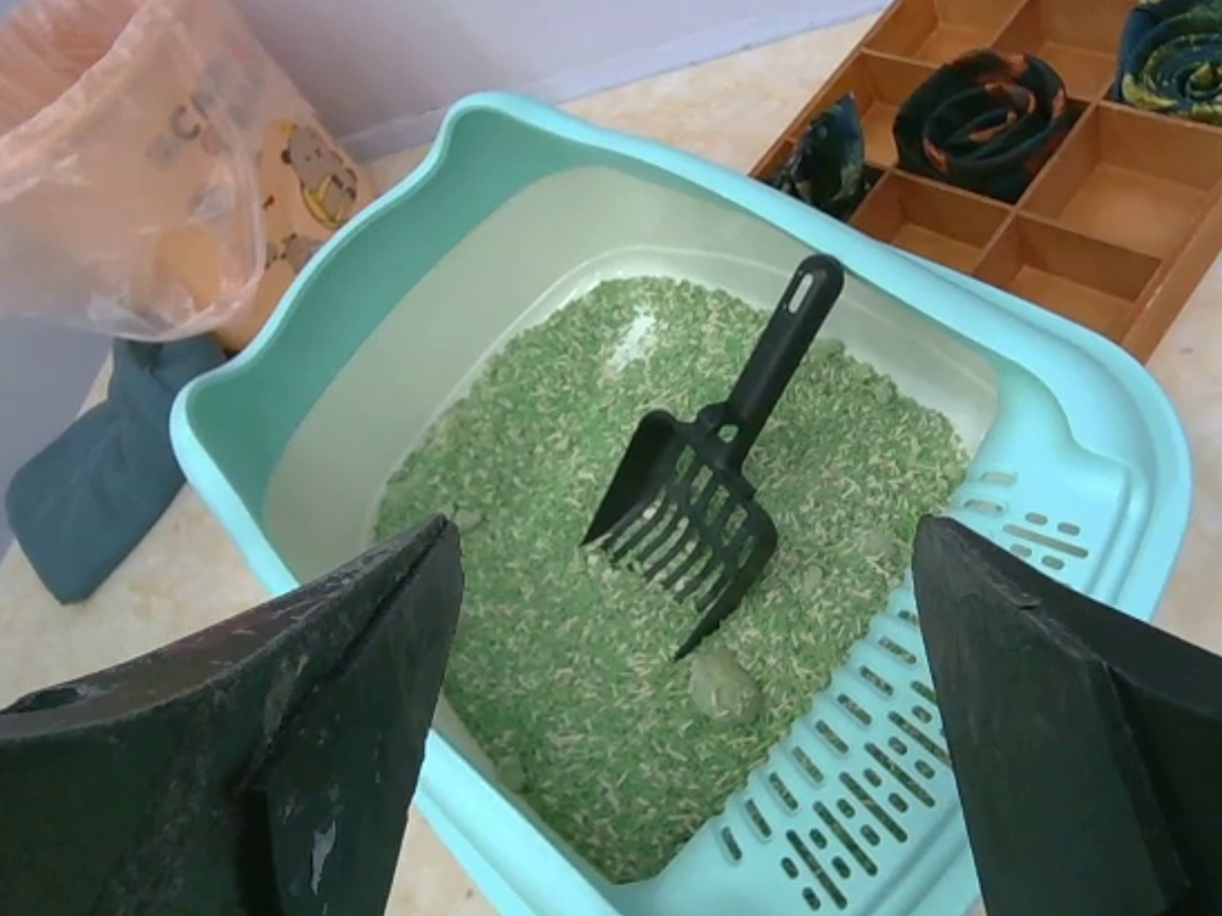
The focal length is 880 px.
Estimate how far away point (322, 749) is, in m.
0.09
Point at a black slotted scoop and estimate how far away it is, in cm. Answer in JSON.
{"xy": [678, 514], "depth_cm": 48.3}
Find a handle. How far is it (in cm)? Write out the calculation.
Location: (816, 282)
Edges: (727, 428), (829, 257)
Apparent size = sqrt((829 - 727)**2 + (428 - 257)**2) = 199 px
Physical size ~ 9.2 cm
Depth = focal length * physical size / apparent size = 880 * 9.2 / 199 = 40.7 cm
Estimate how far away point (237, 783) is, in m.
0.08
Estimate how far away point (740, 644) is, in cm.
42.8
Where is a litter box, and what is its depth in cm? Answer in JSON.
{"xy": [532, 204], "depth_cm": 57.3}
